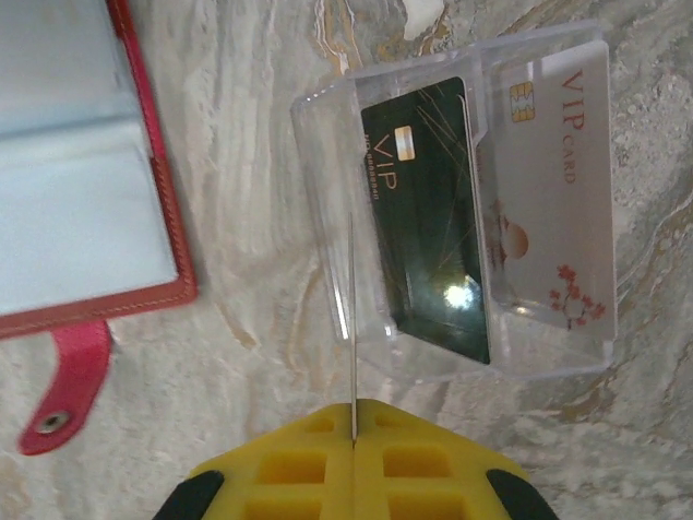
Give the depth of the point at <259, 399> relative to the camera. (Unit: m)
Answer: 0.190 m
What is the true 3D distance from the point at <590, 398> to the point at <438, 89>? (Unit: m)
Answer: 0.174 m
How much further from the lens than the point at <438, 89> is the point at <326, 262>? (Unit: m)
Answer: 0.056 m
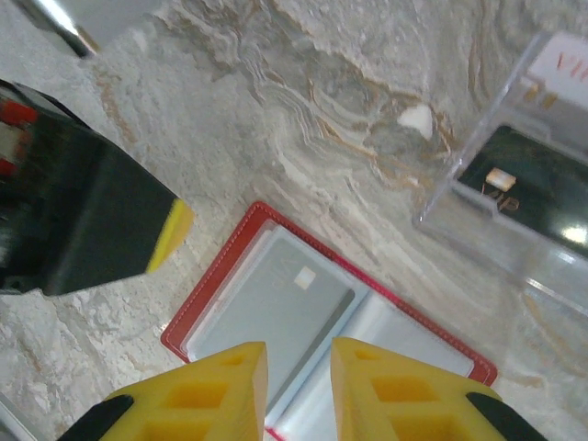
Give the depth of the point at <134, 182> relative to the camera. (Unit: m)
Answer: 0.133 m
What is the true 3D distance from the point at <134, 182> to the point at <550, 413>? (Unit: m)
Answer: 0.222 m
